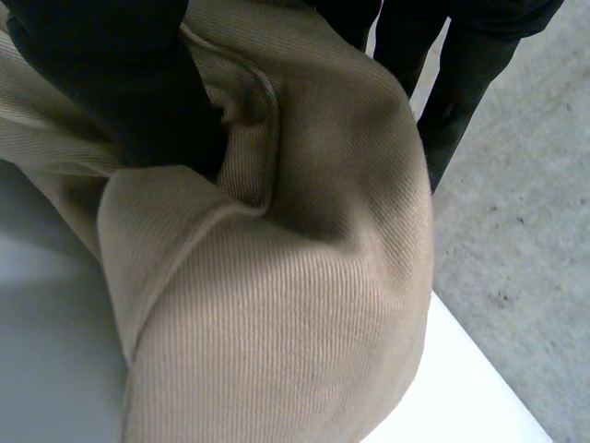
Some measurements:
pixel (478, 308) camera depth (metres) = 0.555
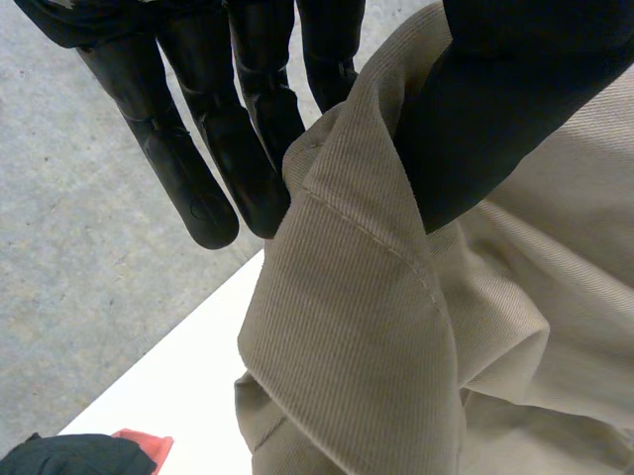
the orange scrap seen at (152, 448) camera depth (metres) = 0.380
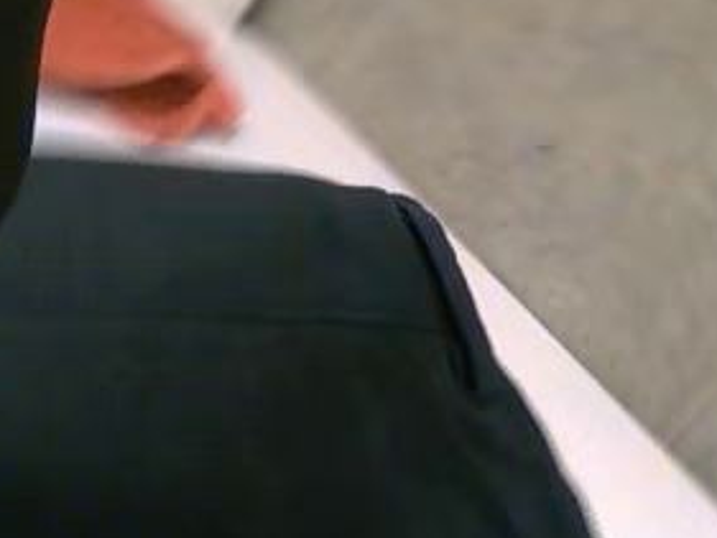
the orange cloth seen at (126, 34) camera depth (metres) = 0.630
